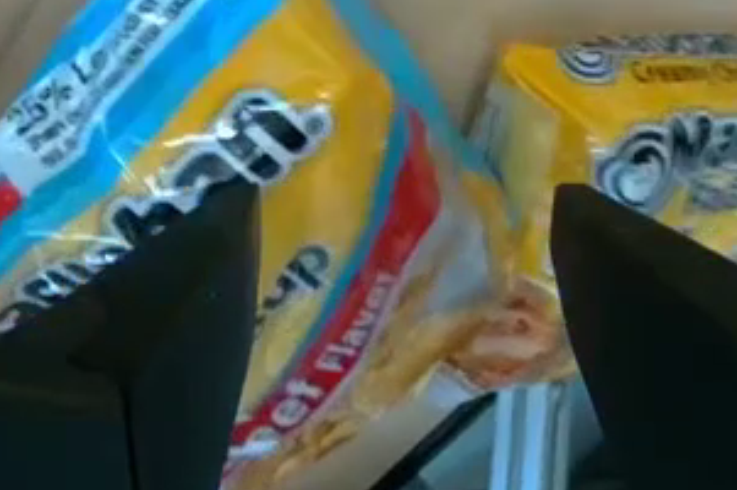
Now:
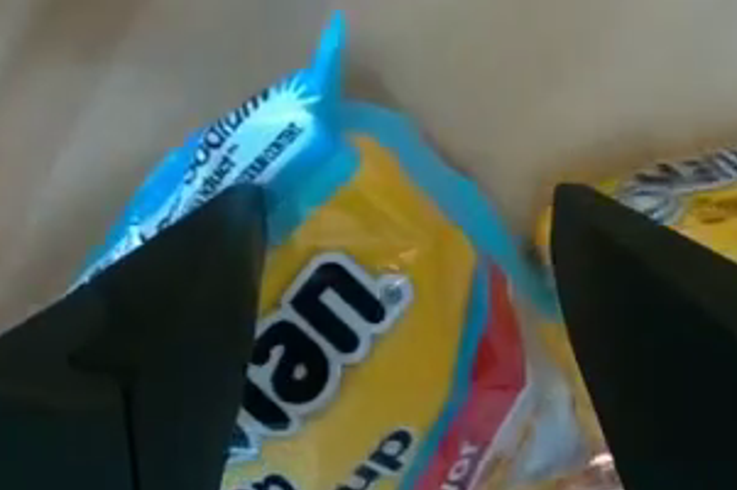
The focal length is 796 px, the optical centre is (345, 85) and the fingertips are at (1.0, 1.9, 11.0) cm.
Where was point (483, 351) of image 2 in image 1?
[400, 188]
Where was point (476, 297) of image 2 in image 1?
[395, 139]
